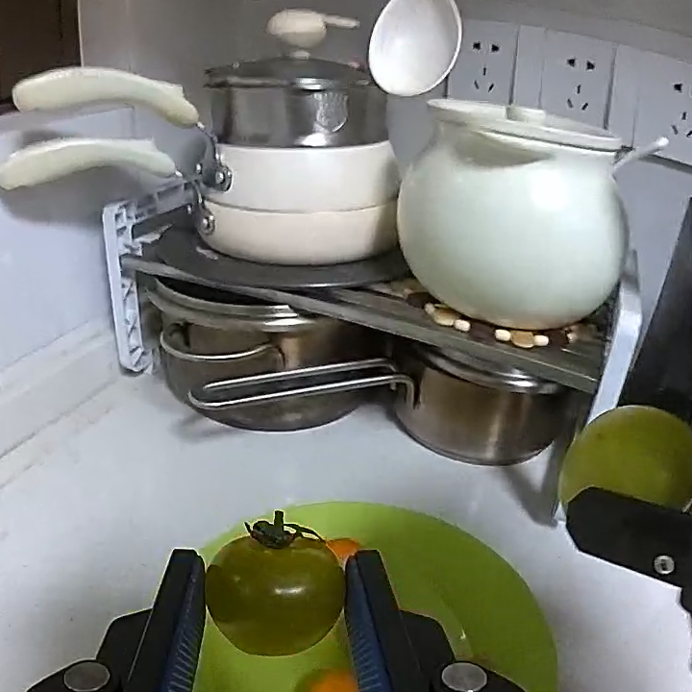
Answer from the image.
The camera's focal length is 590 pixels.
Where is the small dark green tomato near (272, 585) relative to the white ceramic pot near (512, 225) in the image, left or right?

left

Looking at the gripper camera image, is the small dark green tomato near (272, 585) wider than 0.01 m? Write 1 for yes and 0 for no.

1

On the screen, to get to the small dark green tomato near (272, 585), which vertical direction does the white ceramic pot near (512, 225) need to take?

down

